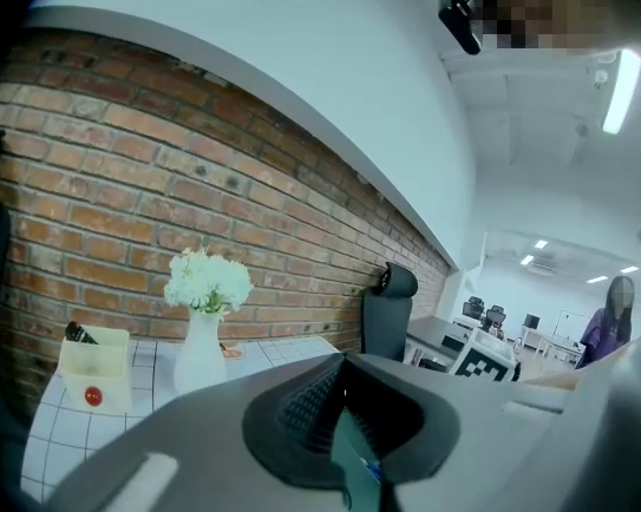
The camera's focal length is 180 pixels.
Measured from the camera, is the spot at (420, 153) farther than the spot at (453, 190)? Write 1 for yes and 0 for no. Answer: 0
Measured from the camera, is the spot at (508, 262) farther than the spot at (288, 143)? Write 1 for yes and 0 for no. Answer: 1
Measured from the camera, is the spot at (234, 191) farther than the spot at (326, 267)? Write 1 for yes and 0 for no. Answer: 0
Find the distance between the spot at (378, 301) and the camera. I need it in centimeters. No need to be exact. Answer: ~78 cm
